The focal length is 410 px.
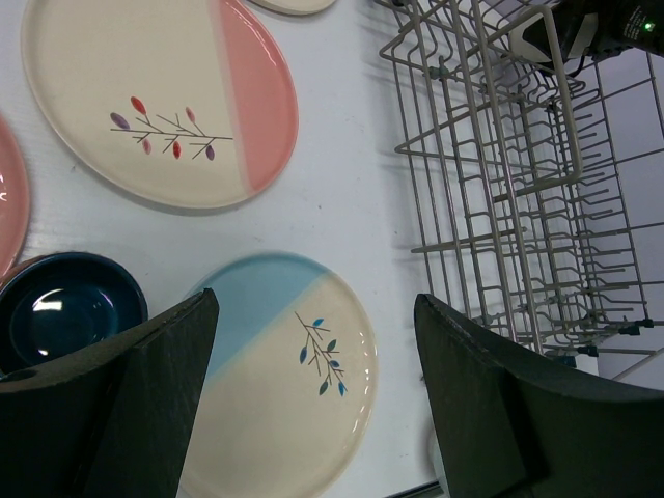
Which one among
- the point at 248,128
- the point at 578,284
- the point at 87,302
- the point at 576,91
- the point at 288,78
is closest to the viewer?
the point at 87,302

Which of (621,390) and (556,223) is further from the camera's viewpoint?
(556,223)

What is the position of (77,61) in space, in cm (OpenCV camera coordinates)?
(-17.8, -13.4, 28.2)

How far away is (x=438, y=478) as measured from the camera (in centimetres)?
43.5

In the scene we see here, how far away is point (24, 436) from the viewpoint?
0.188 ft

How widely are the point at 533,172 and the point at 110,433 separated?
0.657 meters

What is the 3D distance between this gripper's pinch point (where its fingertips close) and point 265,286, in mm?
199

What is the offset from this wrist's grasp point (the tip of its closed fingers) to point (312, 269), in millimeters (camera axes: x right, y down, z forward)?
(-10, -1, 225)

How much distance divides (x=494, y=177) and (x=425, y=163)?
0.130 m

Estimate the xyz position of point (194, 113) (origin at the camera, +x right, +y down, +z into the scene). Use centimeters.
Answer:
(-11.1, -11.2, 32.9)

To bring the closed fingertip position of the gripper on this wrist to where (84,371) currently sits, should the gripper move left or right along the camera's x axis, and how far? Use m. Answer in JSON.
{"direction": "left", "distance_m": 0.041}

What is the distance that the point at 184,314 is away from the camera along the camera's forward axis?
118mm

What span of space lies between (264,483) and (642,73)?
79.8 cm

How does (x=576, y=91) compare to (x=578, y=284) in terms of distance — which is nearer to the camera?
(x=578, y=284)

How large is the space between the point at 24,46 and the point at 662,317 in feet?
2.989

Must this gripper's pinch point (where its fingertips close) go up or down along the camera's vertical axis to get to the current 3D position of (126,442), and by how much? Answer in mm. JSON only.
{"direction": "down", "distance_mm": 23}

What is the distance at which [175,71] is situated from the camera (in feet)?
1.065

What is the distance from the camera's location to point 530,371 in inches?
3.03

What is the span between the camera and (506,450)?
73 millimetres

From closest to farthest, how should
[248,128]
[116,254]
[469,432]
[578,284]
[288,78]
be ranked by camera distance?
[469,432] < [116,254] < [248,128] < [288,78] < [578,284]

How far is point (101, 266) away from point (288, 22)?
313 mm

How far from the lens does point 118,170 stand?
0.944 feet

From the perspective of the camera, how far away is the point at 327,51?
17.17 inches

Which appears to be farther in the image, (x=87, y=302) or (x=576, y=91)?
(x=576, y=91)

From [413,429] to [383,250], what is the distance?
0.631 ft

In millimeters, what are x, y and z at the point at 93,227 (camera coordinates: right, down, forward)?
(-164, -17, 279)

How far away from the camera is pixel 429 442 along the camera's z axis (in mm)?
439
